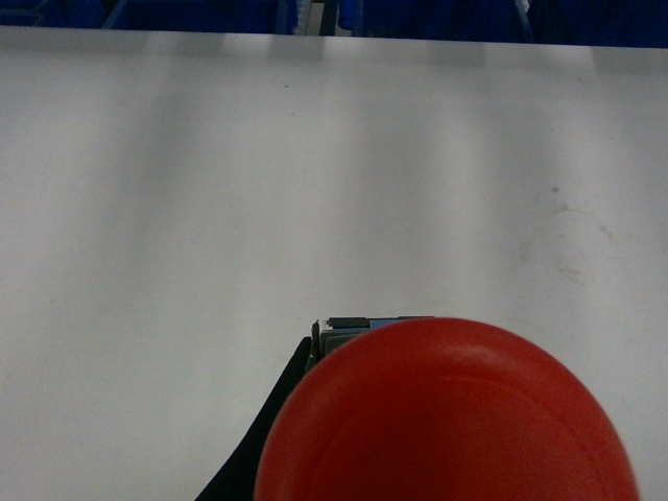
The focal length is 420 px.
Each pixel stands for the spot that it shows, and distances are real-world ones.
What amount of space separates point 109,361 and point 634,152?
445 millimetres

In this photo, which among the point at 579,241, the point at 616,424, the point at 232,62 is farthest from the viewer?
the point at 232,62

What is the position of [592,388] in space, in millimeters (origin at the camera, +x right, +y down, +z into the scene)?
(168, 85, 280)

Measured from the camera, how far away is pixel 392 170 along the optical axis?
352 millimetres

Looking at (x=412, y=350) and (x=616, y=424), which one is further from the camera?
(x=616, y=424)

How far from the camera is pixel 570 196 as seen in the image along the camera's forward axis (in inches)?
13.43

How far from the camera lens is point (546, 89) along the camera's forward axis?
38.7 centimetres

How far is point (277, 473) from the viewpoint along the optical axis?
0.062 m

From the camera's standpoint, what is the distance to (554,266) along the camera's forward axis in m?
0.317

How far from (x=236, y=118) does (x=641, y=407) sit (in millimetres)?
379

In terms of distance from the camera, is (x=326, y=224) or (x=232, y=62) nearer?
(x=326, y=224)

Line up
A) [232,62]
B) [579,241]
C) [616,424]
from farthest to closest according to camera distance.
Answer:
[232,62]
[579,241]
[616,424]

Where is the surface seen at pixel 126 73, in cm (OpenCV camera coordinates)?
(-20.2, -17.9, 39.9)

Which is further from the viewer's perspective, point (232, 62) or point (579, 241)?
point (232, 62)

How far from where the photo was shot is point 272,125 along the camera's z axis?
1.220 ft

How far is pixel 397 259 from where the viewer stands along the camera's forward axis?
0.320 m

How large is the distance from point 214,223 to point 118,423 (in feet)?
0.503

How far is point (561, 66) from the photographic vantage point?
1.307ft

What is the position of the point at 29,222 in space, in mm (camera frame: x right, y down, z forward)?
(-246, -31, 334)

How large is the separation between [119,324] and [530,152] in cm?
35.1

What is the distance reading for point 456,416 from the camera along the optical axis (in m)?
0.066

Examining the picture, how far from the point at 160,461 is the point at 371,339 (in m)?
0.251
